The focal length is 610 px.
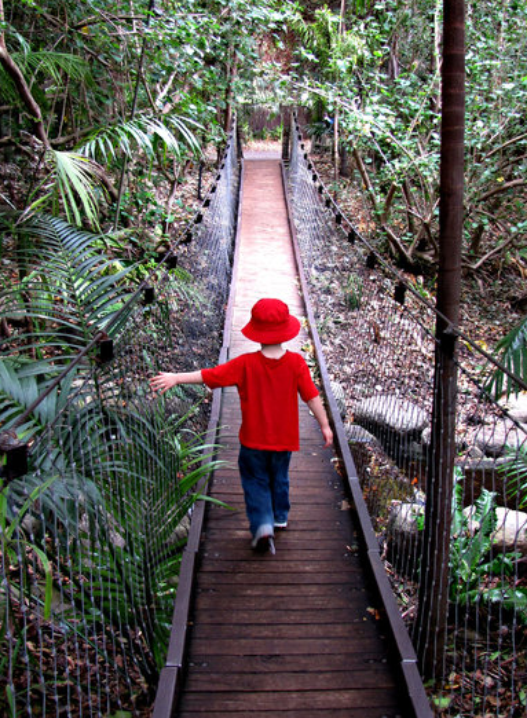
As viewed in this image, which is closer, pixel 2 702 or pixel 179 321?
pixel 2 702

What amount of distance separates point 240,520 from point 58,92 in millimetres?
3309

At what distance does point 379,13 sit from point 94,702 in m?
9.42

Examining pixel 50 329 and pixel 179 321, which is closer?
pixel 50 329

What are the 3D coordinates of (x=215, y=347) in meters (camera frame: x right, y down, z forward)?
(-0.34, -0.08, 4.34)

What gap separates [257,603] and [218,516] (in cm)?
51

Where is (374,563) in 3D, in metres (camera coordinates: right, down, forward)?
(0.40, 0.72, 2.15)

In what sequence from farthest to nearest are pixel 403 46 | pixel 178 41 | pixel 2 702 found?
pixel 403 46 > pixel 178 41 > pixel 2 702

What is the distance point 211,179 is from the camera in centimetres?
915

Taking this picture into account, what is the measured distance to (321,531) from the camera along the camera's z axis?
241 cm

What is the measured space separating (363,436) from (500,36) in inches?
197

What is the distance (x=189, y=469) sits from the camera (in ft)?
9.47

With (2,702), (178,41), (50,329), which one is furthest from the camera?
(178,41)

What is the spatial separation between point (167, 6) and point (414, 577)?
429 centimetres

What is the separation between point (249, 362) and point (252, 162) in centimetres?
970

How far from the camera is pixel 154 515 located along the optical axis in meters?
2.11

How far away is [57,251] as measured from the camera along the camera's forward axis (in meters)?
2.62

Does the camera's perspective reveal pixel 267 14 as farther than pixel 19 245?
Yes

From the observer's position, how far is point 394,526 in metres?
3.04

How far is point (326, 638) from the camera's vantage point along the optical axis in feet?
6.25

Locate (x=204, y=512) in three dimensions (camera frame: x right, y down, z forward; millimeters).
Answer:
(-241, 626, 2485)

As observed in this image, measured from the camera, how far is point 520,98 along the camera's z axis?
5.85m

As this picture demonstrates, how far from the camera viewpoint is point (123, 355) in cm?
219
